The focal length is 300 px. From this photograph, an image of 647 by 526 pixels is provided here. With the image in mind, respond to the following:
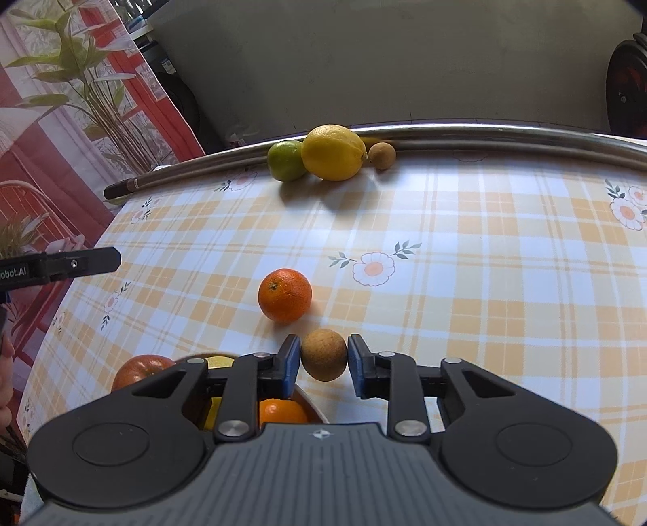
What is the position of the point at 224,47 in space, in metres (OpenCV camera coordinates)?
(-0.471, -1.067, 1.124)

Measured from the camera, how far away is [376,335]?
0.615ft

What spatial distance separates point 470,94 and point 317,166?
1.152 meters

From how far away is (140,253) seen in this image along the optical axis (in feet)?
1.164

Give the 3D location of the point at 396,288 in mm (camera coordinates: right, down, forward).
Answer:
(51, 15, 203)

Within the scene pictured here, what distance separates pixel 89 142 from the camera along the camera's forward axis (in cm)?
62.0

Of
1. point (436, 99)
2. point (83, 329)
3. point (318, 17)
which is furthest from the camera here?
point (436, 99)

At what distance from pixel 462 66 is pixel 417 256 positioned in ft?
3.846

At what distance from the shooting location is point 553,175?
20.7 cm

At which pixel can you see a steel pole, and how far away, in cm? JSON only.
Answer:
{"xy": [506, 137], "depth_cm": 23.2}

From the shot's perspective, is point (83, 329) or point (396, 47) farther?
point (396, 47)

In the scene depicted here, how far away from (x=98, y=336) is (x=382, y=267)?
0.337m

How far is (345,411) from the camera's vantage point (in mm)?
165

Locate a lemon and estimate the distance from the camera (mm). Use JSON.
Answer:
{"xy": [334, 152], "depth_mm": 262}

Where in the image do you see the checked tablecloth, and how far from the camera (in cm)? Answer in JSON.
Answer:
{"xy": [464, 283], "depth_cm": 18.6}

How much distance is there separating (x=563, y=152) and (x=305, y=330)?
0.961ft

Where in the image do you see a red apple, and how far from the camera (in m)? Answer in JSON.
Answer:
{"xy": [139, 368], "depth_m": 0.151}

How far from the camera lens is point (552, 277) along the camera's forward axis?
0.529 ft

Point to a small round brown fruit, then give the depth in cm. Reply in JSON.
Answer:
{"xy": [324, 354], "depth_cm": 12.3}

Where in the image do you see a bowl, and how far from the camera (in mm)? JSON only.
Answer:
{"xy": [311, 404], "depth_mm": 146}

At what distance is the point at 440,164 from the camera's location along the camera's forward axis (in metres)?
0.262

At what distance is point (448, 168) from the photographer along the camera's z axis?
0.256 metres

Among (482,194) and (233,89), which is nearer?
(482,194)
